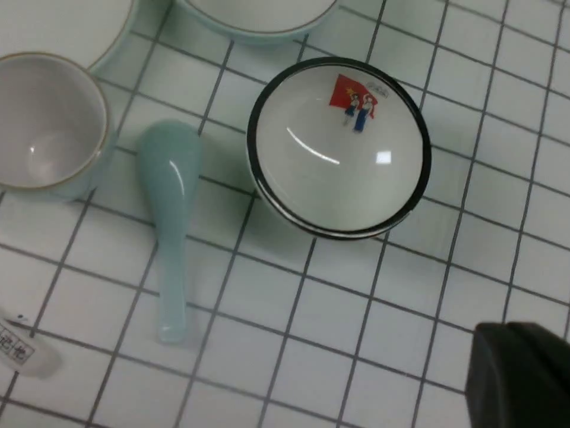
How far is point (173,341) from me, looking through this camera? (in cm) 32.9 centimeters
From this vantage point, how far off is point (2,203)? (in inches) 13.1 inches
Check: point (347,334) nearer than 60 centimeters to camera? yes
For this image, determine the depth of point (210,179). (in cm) 35.7 centimeters
